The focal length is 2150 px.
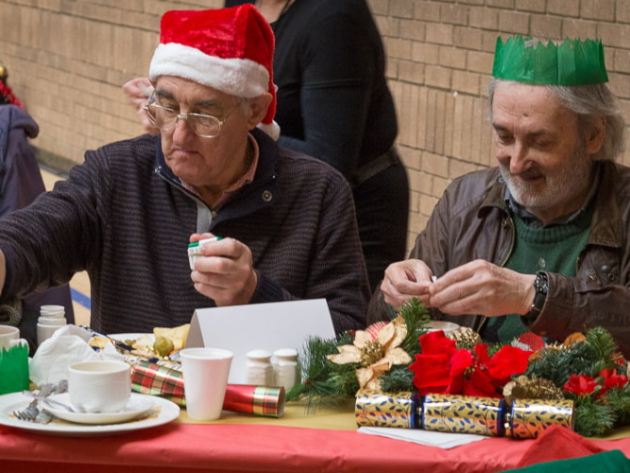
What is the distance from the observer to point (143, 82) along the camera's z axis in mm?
6192

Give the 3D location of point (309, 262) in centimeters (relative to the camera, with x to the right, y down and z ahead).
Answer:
(-2, 7, 577)

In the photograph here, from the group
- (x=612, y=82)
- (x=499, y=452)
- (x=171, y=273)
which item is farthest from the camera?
(x=612, y=82)

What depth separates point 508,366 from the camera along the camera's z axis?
414 cm

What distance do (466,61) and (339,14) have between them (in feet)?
18.4

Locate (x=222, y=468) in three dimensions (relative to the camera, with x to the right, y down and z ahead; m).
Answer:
(-0.16, 0.40, 3.73)

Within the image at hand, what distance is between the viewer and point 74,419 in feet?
12.2

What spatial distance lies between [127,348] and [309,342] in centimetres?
47

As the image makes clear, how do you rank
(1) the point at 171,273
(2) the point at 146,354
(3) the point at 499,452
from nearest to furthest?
(3) the point at 499,452 < (2) the point at 146,354 < (1) the point at 171,273

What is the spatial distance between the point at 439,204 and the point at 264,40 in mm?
843

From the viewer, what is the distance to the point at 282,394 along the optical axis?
13.4ft

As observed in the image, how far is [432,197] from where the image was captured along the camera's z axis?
42.1 feet

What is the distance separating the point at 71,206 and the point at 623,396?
2.03 m

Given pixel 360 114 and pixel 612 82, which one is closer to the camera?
pixel 360 114

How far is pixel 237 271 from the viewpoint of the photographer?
4991 mm

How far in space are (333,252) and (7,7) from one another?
18.3 meters

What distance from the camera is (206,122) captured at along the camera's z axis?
5.46 meters

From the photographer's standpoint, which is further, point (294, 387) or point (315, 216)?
point (315, 216)

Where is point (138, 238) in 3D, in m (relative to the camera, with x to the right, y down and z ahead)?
(-0.47, 0.01, 5.68)

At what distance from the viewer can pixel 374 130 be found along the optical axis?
7014 millimetres

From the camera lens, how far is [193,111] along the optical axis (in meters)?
5.45

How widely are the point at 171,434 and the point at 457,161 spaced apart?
8627mm

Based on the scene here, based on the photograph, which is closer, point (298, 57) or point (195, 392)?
point (195, 392)
